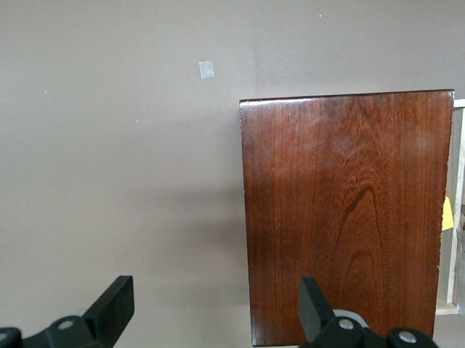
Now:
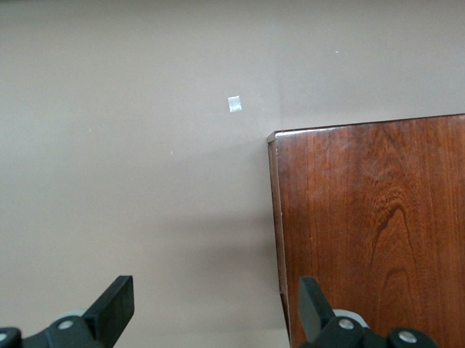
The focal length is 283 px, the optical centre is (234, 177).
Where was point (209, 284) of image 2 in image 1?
[177, 260]
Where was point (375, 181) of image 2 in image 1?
[347, 160]
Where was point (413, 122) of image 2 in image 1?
[391, 96]
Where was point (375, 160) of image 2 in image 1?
[348, 137]
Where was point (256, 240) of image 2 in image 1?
[226, 216]
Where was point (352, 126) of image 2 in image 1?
[325, 98]
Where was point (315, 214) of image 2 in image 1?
[280, 193]
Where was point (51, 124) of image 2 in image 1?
[0, 83]
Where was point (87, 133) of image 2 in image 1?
[43, 95]
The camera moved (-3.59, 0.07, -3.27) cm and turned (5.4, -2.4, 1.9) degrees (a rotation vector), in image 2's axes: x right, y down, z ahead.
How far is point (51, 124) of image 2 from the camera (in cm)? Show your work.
Same point in image 1: (0, 83)
Lens distortion: small
With the camera's turn undone = (0, 83) rotated by (-5.4, 2.4, -1.9) degrees = (22, 121)
Parallax in x = 22 - 51 = -29 px
Pixels from centre = 22 - 234 = -212 px
Depth = (focal length * move right - pixels from centre * move ahead) / parallax = (283 * (-3.59) - (-212) * (-3.27)) / (-29) = (-1015.97 - 693.24) / (-29) = -1709.21 / (-29) = 58.9 cm
